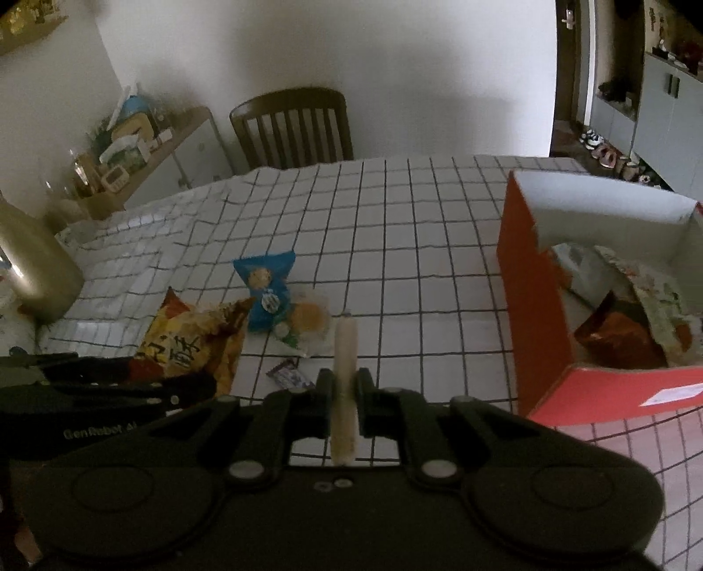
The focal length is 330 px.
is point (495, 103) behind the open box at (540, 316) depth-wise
yes
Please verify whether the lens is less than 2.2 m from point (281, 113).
yes
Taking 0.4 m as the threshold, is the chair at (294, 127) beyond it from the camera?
yes
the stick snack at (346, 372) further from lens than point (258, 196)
no
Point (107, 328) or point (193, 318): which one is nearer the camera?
point (193, 318)
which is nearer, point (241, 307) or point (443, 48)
point (241, 307)
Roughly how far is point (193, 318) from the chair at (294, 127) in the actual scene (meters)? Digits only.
1.049
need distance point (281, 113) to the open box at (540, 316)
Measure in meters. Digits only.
1.101
